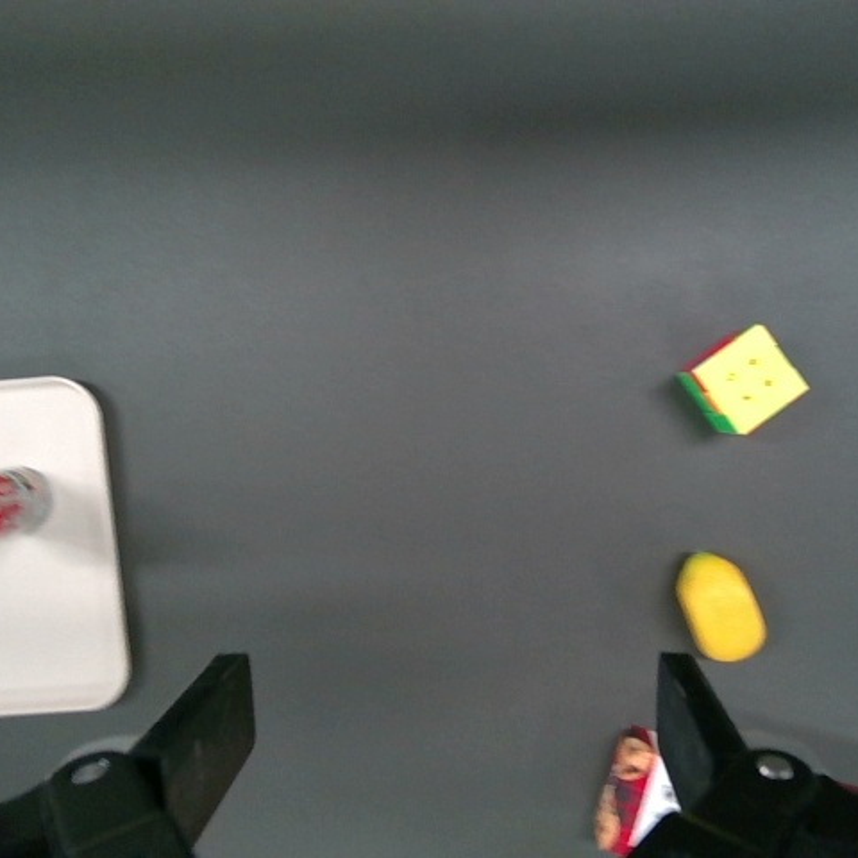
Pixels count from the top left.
Input: Up or down in my own frame, to aim at the cube? Tell me briefly.
Output: Up, in the camera frame.
Input: Estimate the left/right move needed to align the gripper with the yellow fruit. Tell me briefly.
Output: Roughly 16.1 centimeters right for the yellow fruit.
Input: is the cube more right than the gripper fingers
True or false?
Output: True
Input: How far should the end effector advance along its axis to be level with the cube? Tell me briefly.
Output: 30.3 centimeters from the fingertips.
